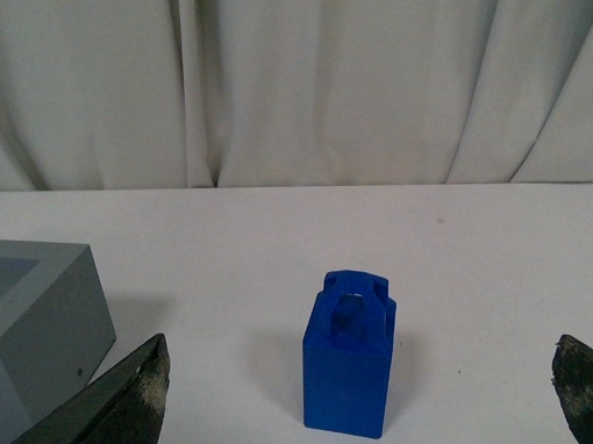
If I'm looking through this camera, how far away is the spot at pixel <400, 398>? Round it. 0.29 m
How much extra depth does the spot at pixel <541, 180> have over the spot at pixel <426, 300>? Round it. 0.20 m
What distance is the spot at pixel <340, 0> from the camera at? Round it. 0.45 m
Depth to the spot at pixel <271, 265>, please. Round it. 0.43 m
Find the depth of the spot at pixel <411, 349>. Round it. 0.33 m
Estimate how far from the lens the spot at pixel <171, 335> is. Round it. 0.35 m
